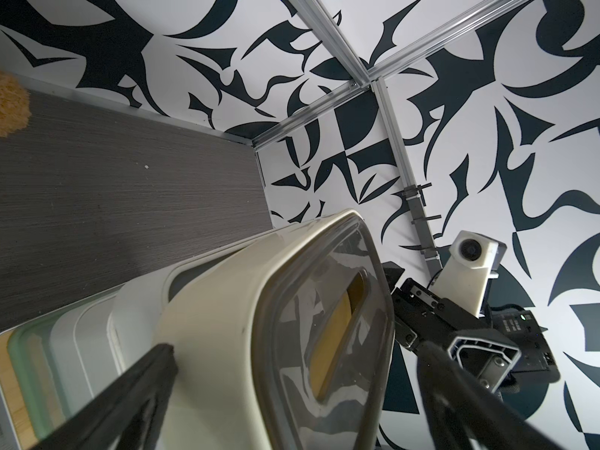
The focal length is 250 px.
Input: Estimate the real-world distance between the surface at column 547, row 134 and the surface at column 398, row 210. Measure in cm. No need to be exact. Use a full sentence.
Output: A string stretched from the surface at column 547, row 134 to the surface at column 398, row 210 would measure 35 centimetres.
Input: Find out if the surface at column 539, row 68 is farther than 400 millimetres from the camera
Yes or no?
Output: Yes.
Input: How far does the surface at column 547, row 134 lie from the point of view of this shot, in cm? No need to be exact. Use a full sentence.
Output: From the lens, the surface at column 547, row 134 is about 58 centimetres away.
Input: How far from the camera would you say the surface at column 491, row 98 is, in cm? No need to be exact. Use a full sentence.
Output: The depth of the surface at column 491, row 98 is 62 centimetres.
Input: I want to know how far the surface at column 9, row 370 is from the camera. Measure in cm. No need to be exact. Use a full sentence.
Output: The depth of the surface at column 9, row 370 is 25 centimetres.
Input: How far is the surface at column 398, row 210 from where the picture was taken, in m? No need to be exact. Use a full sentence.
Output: In this image, the depth of the surface at column 398, row 210 is roughly 0.74 metres.
